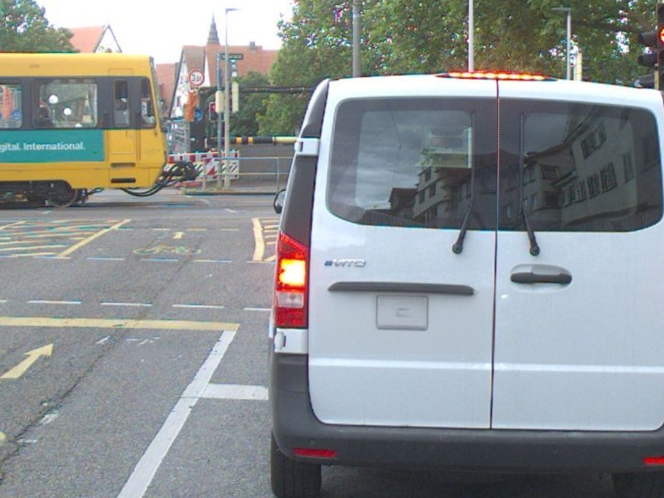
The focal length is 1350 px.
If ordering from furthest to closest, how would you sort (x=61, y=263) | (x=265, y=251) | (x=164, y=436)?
(x=265, y=251)
(x=61, y=263)
(x=164, y=436)

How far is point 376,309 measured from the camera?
216 inches

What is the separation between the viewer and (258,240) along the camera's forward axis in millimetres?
21701

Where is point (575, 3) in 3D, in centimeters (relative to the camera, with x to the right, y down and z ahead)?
(773, -742, 4236)

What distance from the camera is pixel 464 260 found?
541cm

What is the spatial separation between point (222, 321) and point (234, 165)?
35.6 meters

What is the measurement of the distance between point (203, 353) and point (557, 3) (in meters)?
32.8

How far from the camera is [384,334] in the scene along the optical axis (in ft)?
17.8

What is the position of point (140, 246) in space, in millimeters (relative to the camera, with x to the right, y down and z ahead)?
(-2822, -39, 20258)

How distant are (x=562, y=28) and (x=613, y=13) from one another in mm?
1861

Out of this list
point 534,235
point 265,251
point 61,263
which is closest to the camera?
point 534,235

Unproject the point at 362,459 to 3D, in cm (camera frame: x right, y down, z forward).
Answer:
(12, 78, 537)

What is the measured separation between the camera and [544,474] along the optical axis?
5529mm

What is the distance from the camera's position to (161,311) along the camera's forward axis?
13.0 metres

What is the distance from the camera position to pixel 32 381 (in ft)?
30.4

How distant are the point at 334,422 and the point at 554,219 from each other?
3.87 ft

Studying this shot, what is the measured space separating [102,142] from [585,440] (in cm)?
2730

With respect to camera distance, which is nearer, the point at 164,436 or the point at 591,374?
the point at 591,374

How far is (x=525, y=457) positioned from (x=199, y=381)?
14.1 feet

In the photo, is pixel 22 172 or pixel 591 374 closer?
pixel 591 374

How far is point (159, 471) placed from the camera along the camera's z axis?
6.94m

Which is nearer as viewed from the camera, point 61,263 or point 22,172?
point 61,263

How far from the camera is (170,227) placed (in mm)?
24774
